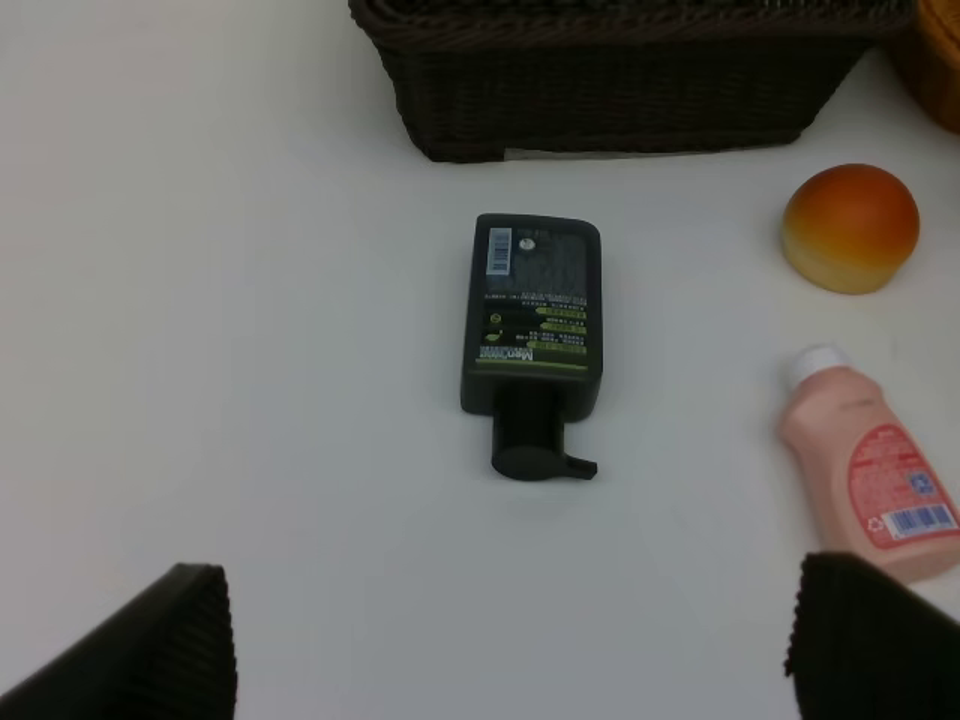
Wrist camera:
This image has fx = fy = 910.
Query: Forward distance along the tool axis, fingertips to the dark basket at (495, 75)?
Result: 15.3 inches
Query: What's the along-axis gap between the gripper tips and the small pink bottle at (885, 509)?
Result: 8.6 inches
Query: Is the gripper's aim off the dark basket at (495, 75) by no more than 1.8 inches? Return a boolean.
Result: True
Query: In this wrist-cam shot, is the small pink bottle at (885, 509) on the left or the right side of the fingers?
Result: Right
